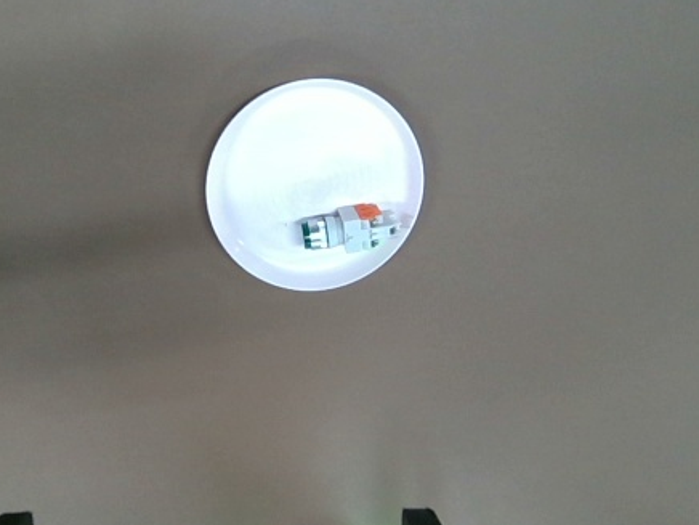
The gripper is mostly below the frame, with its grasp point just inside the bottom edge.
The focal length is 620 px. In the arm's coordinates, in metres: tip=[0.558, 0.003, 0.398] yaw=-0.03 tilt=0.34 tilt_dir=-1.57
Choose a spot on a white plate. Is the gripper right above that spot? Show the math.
White plate: at (318, 146)
Spot straight below the gripper: (236, 158)
Gap right in the image ≈ 0.070 m
Gap up in the image ≈ 0.007 m
Image right, in the arm's axes = (cos(yaw), sin(yaw)) = (cos(-0.03), sin(-0.03)) = (1.000, -0.030)
Image up, in the arm's axes = (-sin(yaw), cos(yaw)) = (0.030, 1.000)
Move = gap right × image right + gap up × image up = 0.070 × (1.000, -0.030) + 0.007 × (0.030, 1.000) = (0.070, 0.005) m
New position = tip + move = (0.558, 0.003) + (0.070, 0.005) = (0.628, 0.008) m
Length of the move = √(0.070² + 0.005²) = 0.070 m
Lined up (within 0.02 m)? 0.070 ≥ 0.02, so no
